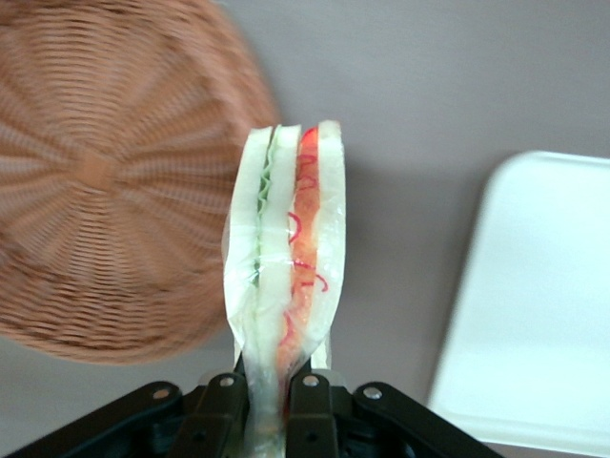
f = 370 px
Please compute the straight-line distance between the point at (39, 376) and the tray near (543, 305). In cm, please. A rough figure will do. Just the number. 48
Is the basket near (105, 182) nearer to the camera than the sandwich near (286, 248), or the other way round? sandwich
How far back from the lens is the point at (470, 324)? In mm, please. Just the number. 319
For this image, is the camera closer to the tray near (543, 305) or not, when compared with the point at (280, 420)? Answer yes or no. no
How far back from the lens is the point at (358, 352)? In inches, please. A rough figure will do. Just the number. 13
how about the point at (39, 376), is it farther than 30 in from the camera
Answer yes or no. no
